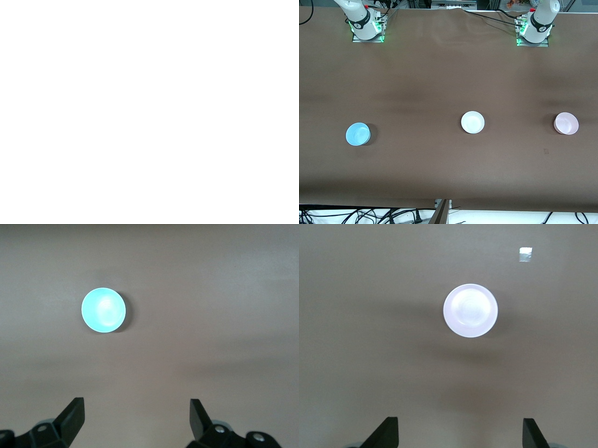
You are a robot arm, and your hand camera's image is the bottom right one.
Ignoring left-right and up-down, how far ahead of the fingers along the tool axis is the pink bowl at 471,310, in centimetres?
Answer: 35.9 centimetres
